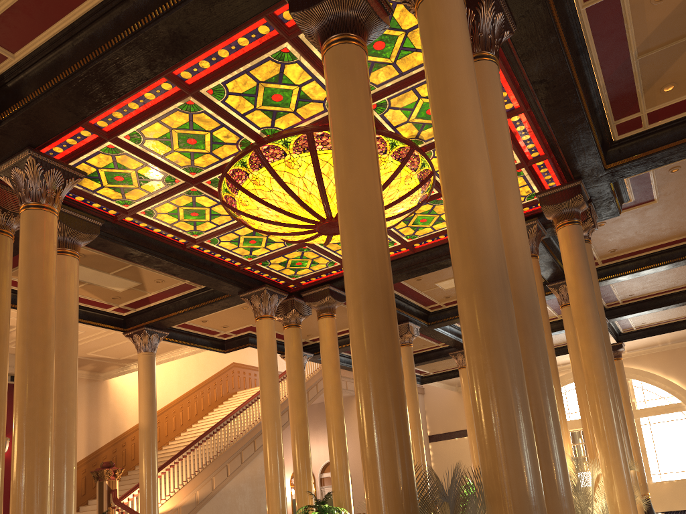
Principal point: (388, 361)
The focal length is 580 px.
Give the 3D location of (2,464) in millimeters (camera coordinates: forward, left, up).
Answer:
(6171, 4080, -1104)

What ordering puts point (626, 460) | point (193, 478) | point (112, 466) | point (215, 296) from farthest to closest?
point (193, 478) > point (112, 466) > point (215, 296) > point (626, 460)

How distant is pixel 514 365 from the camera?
3.52 meters

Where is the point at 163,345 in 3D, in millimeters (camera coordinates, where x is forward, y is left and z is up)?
(14933, 5776, 402)

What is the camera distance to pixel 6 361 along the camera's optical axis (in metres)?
6.42

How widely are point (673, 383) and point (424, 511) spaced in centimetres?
2119

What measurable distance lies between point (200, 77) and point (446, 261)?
5695mm

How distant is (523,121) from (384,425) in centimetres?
503

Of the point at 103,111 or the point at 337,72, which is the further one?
the point at 103,111

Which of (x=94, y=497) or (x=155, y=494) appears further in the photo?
(x=94, y=497)

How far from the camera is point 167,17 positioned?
4.72 metres

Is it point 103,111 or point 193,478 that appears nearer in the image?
point 103,111

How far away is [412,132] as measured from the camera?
7.13 metres

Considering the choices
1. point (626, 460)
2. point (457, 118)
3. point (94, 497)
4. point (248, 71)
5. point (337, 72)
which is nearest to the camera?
point (457, 118)

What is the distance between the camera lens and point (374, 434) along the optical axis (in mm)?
3813

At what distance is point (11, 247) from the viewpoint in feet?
22.1

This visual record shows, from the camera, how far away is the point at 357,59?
4.46 m

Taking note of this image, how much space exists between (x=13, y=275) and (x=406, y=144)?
7.03 m

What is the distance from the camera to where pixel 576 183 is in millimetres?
8172

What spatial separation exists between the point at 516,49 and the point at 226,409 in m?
16.6

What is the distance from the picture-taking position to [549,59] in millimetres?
5743

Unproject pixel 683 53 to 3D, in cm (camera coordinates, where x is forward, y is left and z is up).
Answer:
(634, -316, 335)

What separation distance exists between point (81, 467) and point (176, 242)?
31.4 ft
